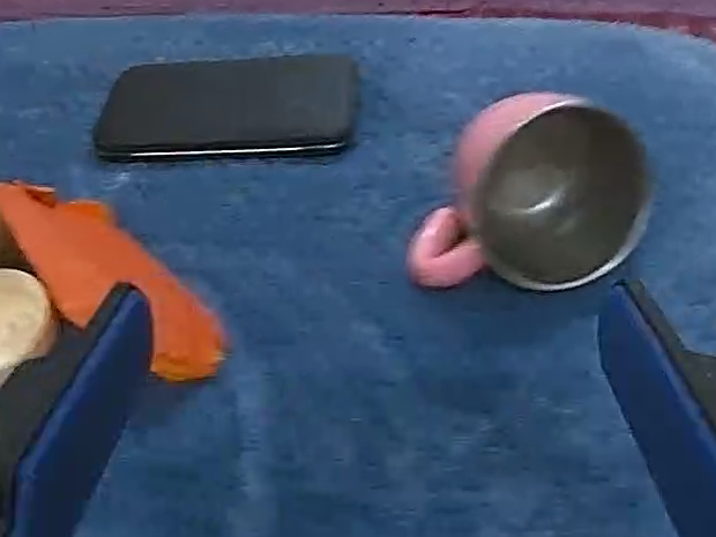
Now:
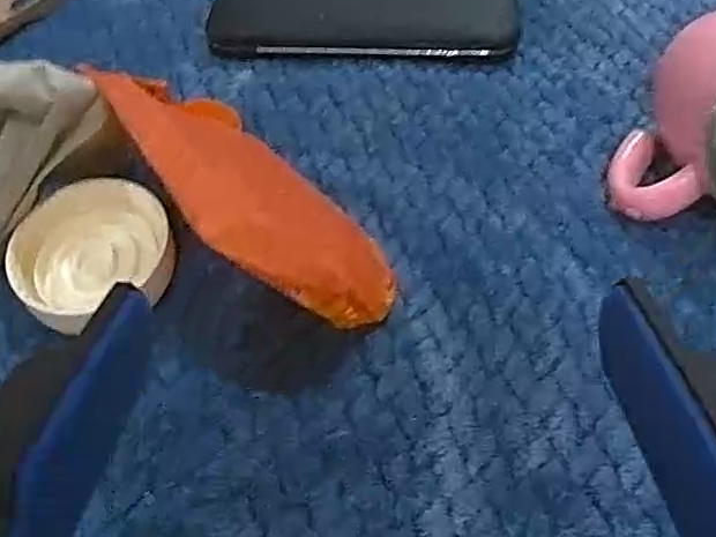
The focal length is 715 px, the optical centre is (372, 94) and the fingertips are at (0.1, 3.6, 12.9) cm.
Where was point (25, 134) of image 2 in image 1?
out of view
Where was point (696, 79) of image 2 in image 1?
[475, 163]
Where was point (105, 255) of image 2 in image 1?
[3, 329]
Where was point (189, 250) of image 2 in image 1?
[64, 323]
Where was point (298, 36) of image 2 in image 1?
[166, 141]
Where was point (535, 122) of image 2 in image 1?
[357, 206]
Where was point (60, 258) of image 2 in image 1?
out of view
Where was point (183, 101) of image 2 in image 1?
[66, 202]
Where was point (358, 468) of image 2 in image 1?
[184, 488]
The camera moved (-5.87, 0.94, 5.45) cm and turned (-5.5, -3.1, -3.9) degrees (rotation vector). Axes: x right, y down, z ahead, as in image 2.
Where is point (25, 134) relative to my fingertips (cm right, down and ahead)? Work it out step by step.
In image 1: out of view, so can't triangulate
Depth by eye ≈ 22.3 cm
Right of the camera ≈ -11.8 cm
Down from the camera ≈ 1.4 cm
Offset = (right, down, depth) - fingertips = (-11.8, 1.4, 22.3) - (0.1, 3.6, 12.9) = (-11.9, -2.2, 9.4) cm
Is that point where the fingertips would close? no
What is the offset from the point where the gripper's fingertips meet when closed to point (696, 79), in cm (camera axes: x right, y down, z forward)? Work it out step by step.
In image 1: (475, 163)
Lens distortion: too large to triangulate
Depth by eye ≈ 23.0 cm
Right of the camera ≈ 11.3 cm
Down from the camera ≈ -0.5 cm
Offset = (right, down, depth) - fingertips = (11.3, -0.5, 23.0) - (0.1, 3.6, 12.9) = (11.2, -4.1, 10.1) cm
Is that point where the fingertips would close? no
